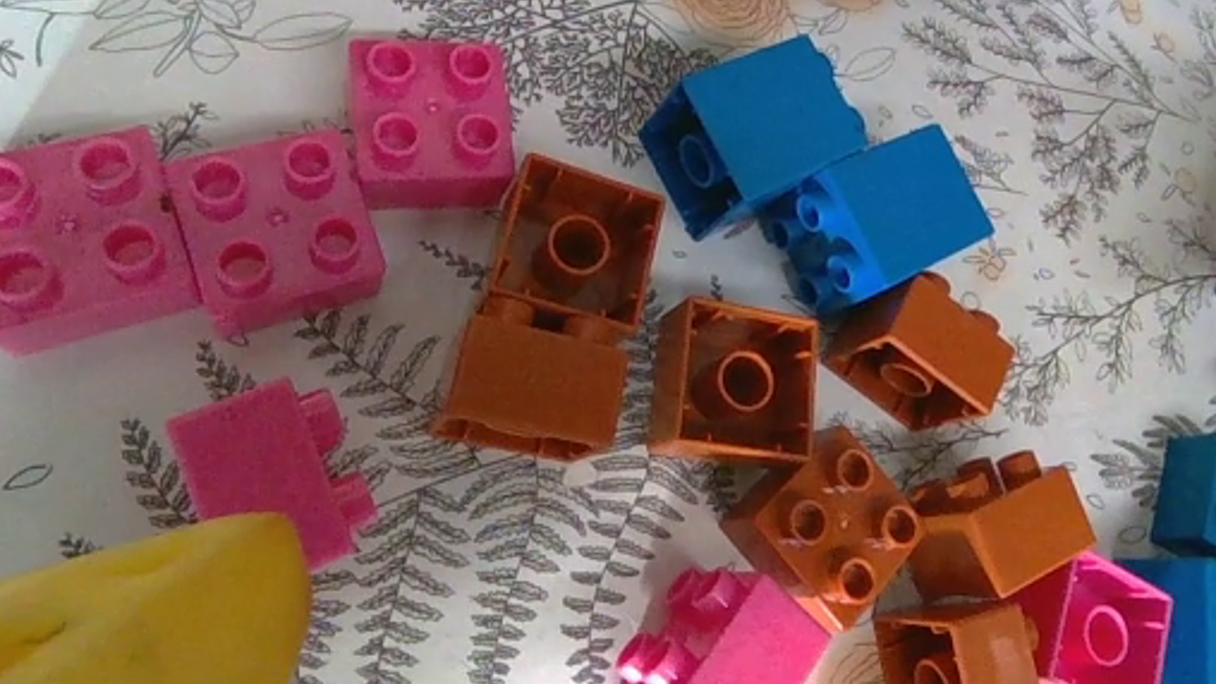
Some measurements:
(1) Going straight to the orange-brown lego located at <929, 359> from the pink brick located at <80, 245>, does the wrist move toward the image's left or right side?
Solution: Right
(2) Is more or less of the orange-brown lego located at <929, 359> found on the photo's right half than on its left half?
Solution: More
(3) If a push sent the pink brick located at <80, 245> sliding toward the orange-brown plastic brick located at <829, 527>, which direction would it head from the camera's viewpoint, right or left?
Solution: Right
(4) With a gradient filter shading the upper part of the frame, which of the orange-brown plastic brick located at <829, 527> or the orange-brown lego located at <929, 359> receives heavier shading?
Solution: The orange-brown lego
